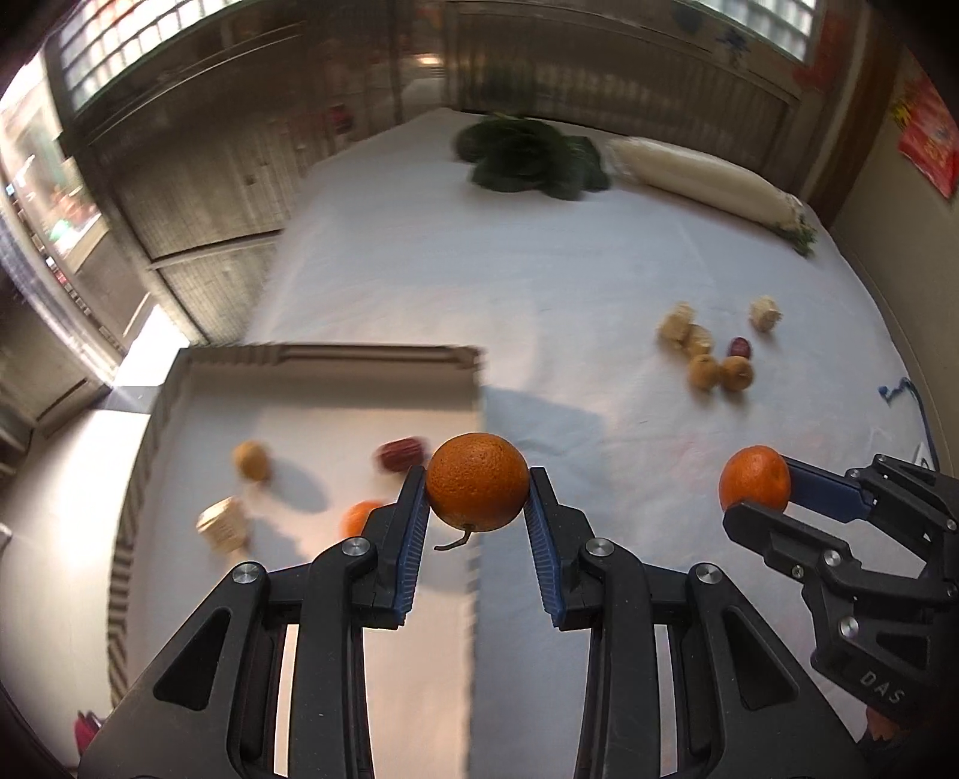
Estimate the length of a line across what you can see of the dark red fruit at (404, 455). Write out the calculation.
Actual size ≈ 2.8 cm
Endpoints: (377, 463), (427, 449)
Size in the image = sqrt((427 - 377)^2 + (463 - 449)^2) = 52 px
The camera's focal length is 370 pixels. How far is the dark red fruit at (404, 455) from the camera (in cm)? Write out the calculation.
Distance from the camera = focal length * actual size / size in the image = 370 * 2.8 / 52 = 19.9 cm
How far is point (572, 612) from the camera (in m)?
0.064
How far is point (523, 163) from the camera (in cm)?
35.2
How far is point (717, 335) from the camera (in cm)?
25.9
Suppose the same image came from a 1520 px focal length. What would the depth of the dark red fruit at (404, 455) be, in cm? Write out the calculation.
Distance from the camera = focal length * actual size / size in the image = 1520 * 2.8 / 52 = 81.8 cm
